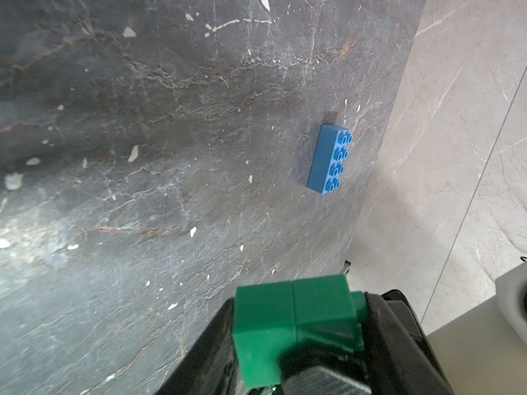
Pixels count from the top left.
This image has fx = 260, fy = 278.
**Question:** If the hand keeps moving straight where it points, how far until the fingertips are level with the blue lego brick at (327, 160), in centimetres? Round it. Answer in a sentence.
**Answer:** To be level with the blue lego brick at (327, 160), the gripper must still advance 17 centimetres.

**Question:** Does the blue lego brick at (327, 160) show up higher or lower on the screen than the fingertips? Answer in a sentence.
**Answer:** The blue lego brick at (327, 160) is higher in the photo.

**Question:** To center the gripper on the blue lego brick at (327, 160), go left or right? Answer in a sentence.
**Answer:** Relative to my fingers, the blue lego brick at (327, 160) is on my right.

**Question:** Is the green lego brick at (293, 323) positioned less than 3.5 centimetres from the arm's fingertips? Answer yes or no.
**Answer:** Yes

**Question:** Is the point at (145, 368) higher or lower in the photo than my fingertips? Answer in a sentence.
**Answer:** In the photo, the point at (145, 368) appears lower than the fingertips.

